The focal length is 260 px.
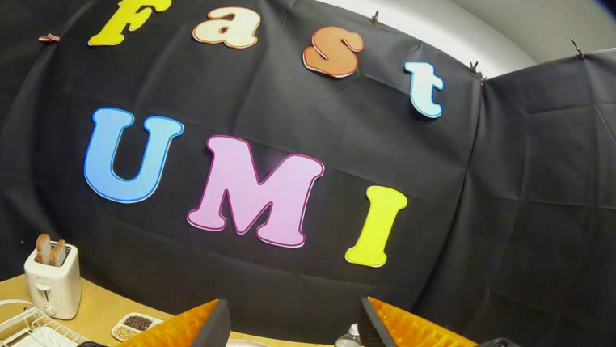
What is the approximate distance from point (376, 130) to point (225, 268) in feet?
2.265

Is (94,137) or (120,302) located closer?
(120,302)

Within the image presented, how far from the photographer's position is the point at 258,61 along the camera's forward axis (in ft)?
2.558

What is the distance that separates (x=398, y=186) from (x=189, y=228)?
2.227ft

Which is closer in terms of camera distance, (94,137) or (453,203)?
(94,137)

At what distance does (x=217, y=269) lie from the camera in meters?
0.694

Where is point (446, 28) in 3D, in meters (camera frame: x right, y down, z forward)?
(0.698, -0.856, 1.008)

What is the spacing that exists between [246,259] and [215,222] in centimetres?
15.4

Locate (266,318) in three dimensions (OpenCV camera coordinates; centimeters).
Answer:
(-12.8, 51.6, 70.6)

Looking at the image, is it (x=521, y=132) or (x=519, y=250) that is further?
(x=521, y=132)

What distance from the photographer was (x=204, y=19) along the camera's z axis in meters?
0.752

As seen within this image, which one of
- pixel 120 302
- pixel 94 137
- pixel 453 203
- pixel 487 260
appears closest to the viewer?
pixel 120 302

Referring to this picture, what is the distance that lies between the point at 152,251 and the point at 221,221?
24.5 cm

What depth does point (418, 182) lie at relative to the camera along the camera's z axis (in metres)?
0.881

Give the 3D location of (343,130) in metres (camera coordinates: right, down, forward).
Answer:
(0.114, -0.158, 0.830)

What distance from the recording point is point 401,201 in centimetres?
85.7

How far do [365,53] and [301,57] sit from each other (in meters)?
0.245

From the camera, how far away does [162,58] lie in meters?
0.709

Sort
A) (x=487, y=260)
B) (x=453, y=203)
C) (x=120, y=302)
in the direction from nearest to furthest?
(x=120, y=302) < (x=487, y=260) < (x=453, y=203)

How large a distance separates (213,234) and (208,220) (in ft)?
0.167

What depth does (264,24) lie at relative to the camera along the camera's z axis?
795 mm

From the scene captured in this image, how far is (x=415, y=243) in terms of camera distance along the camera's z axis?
2.828 ft

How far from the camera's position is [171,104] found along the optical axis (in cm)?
70.9
